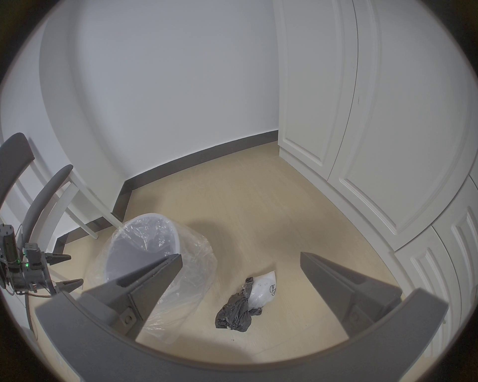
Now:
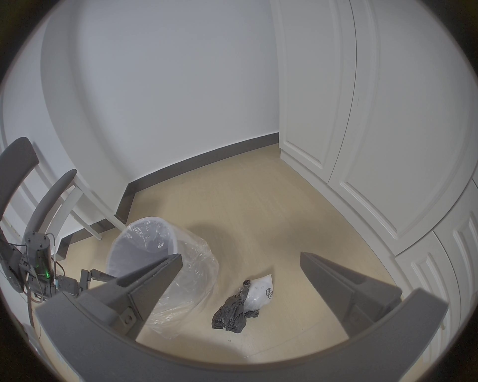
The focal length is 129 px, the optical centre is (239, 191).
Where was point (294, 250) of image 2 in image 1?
[295, 246]
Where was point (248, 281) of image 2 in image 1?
[250, 278]
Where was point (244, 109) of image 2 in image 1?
[244, 106]
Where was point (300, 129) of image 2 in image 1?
[300, 127]
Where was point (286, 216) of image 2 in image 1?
[286, 213]
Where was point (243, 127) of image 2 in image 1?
[242, 125]
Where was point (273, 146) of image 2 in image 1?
[272, 144]
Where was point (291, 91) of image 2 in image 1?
[291, 89]
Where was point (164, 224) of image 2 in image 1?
[164, 220]
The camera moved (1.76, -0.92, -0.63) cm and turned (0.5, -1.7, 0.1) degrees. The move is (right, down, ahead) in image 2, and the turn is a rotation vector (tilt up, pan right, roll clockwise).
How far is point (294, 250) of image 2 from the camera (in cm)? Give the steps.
In image 1: (295, 246)
Lens distortion: too large to triangulate
Estimated depth ≈ 42.2 cm
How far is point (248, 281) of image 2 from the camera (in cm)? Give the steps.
In image 1: (250, 278)
Lens distortion: too large to triangulate
Estimated depth ≈ 33.9 cm
